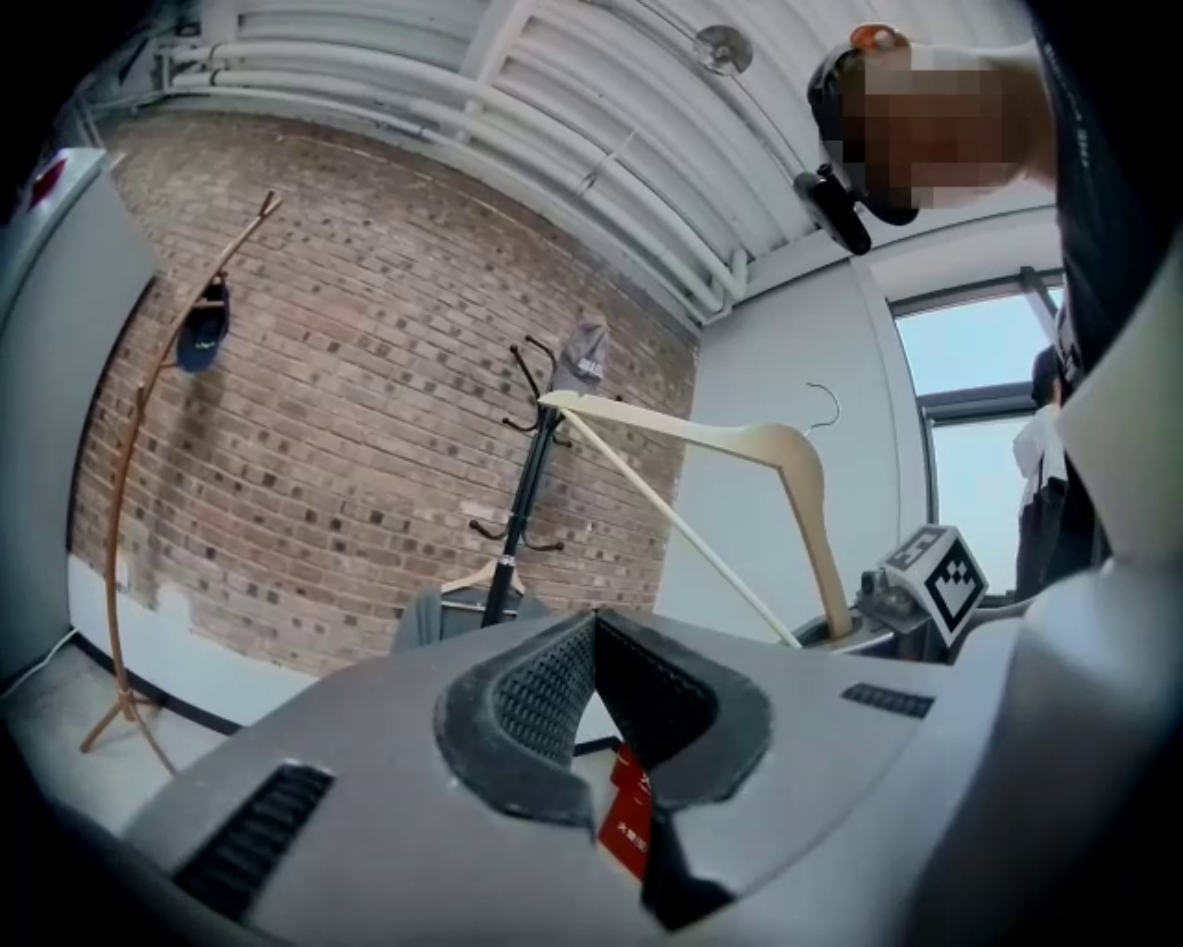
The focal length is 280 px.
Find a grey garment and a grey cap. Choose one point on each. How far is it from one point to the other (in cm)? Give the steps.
Grey garment: at (429, 622), depth ≈ 65.0 cm
Grey cap: at (581, 370), depth ≈ 69.5 cm
Offset across the image ≈ 79.5 cm
Depth offset = 69.5 − 65.0 = 4.5 cm
Straight-line distance = √(offset across the image² + depth offset²) = √(79.5² + 4.5²) = 79.6 cm
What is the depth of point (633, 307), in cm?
148.3
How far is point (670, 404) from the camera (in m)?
1.588
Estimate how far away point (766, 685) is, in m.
0.046
